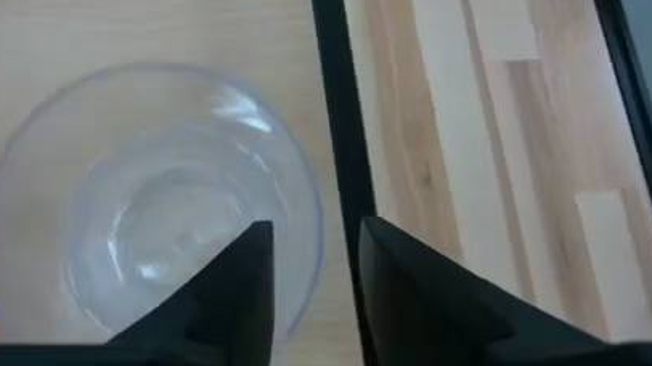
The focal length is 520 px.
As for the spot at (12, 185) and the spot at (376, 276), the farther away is the spot at (12, 185).
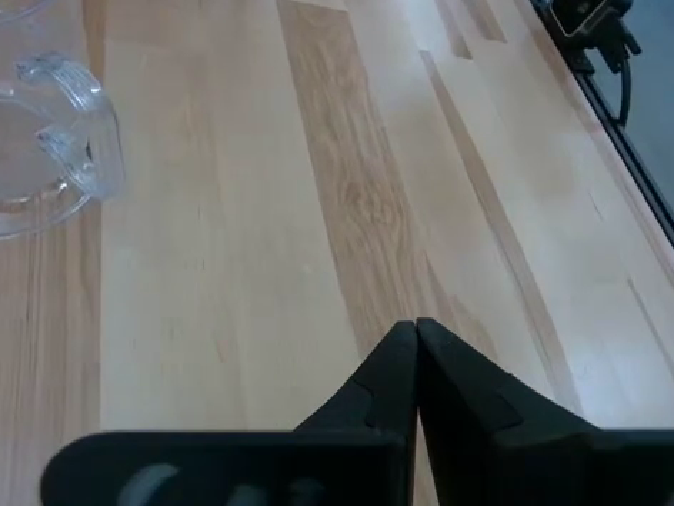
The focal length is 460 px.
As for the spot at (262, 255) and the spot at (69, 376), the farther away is the spot at (262, 255).
